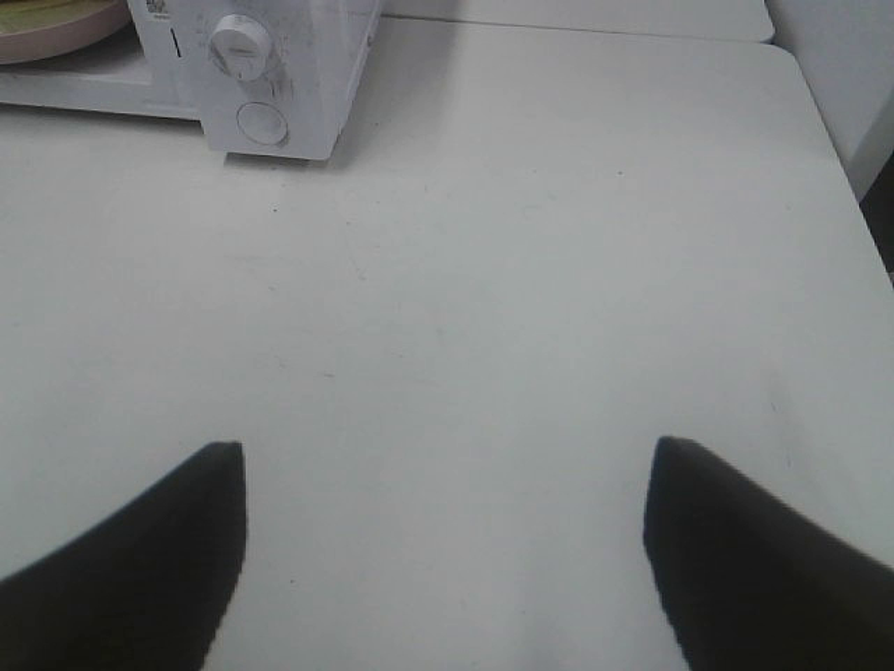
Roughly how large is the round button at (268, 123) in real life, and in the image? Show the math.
Actual span ≈ 3.5 cm
Opposite edges: (238, 123), (285, 123)
Span in the image = 285 − 238 = 47 px
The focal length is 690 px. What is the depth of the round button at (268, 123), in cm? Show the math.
Distance from the camera = focal length × actual span ÷ span in the image = 690 × 3.5 ÷ 47 = 51.4 cm
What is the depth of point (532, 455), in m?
0.39
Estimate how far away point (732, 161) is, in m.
0.57
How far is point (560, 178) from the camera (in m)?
0.55
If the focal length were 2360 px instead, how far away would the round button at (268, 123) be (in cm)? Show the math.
Distance from the camera = focal length × actual span ÷ span in the image = 2360 × 3.5 ÷ 47 = 175.7 cm
